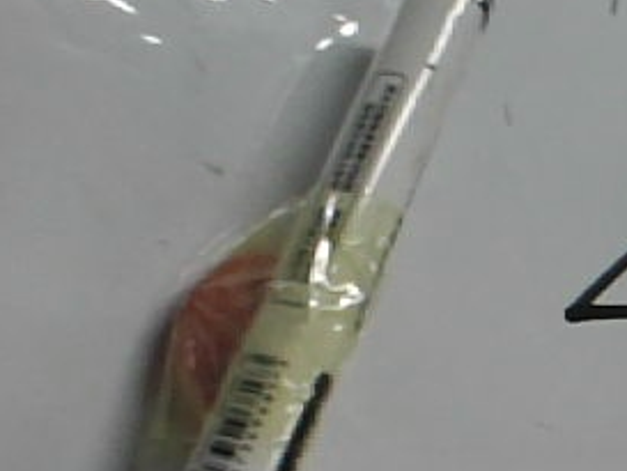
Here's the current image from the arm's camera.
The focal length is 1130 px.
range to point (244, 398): 16 centimetres
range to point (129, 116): 19 centimetres
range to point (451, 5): 20 centimetres
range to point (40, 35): 18 centimetres
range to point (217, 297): 18 centimetres
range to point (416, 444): 20 centimetres
